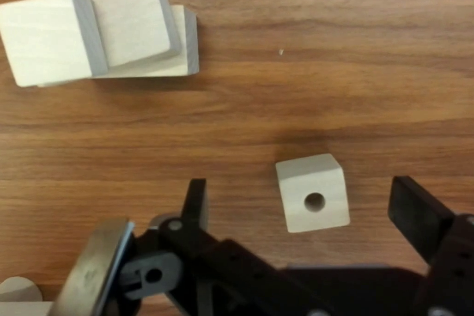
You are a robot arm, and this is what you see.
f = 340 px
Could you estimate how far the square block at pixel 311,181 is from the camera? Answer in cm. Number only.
15.7
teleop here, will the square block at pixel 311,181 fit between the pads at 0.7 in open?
No
